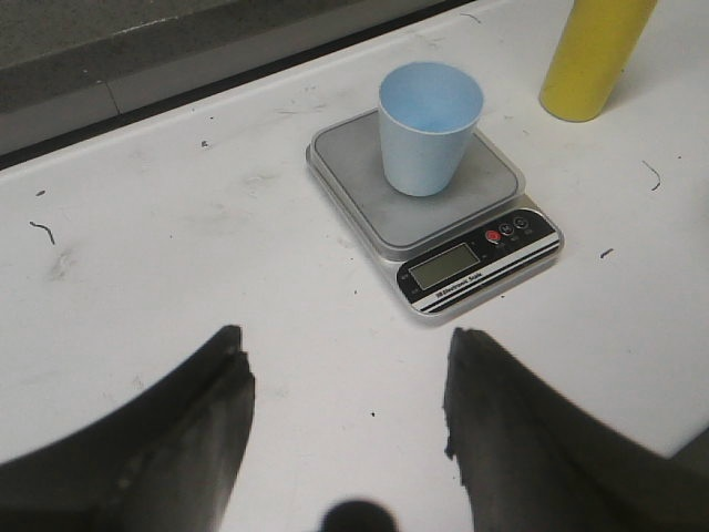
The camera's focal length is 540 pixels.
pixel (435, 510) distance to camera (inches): 13.5
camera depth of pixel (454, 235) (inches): 17.1
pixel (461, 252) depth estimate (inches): 16.9
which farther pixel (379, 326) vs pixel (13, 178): pixel (13, 178)
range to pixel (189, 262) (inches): 17.5
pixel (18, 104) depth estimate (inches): 18.1
